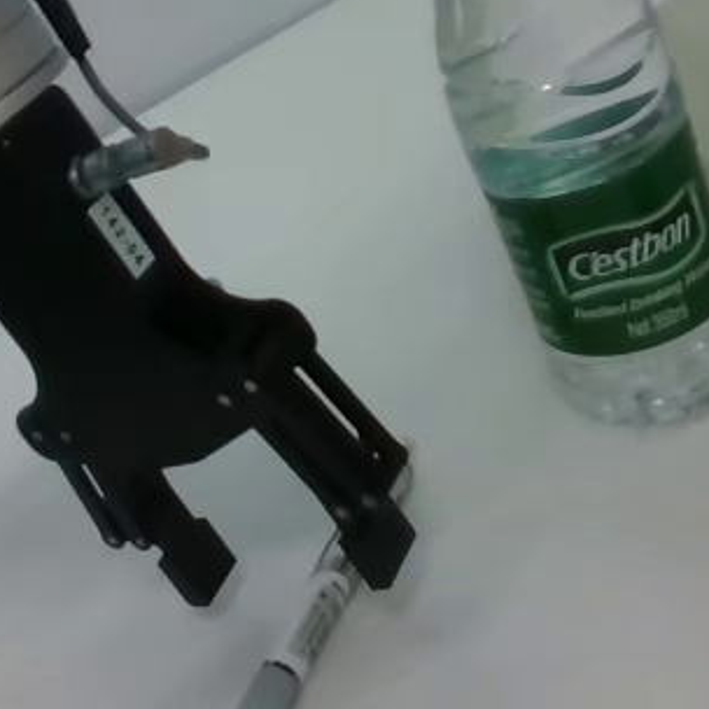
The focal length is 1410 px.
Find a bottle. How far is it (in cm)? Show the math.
Position in the image: (600, 211)
Opposite edges: (462, 142), (675, 74)
Apparent span = √((675 - 462)² + (142 - 74)²) = 224 px
Real span ≈ 5.7 cm
Depth = focal length × real span / apparent span = 1410 × 5.7 / 224 = 35.9 cm
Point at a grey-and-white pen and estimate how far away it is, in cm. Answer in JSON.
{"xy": [271, 703], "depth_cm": 35.9}
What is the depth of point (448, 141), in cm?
63.9
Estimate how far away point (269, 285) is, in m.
0.587
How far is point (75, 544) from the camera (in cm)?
47.8
